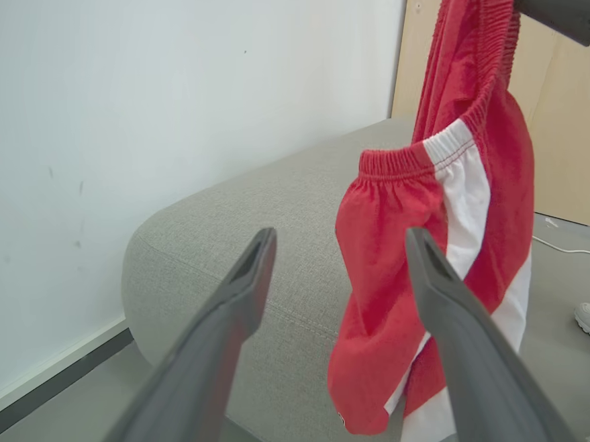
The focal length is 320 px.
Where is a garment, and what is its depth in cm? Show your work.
Pixel: (447, 184)
Edge pixels: (340, 205), (532, 216)
Size in pixels = sqrt((532 - 340)^2 + (216 - 205)^2) = 192 px
Physical size ≈ 12.2 cm
Depth = focal length * physical size / size in pixels = 320 * 12.2 / 192 = 20.3 cm
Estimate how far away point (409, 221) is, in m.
0.194
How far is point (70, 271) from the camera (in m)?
0.515
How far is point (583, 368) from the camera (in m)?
0.717
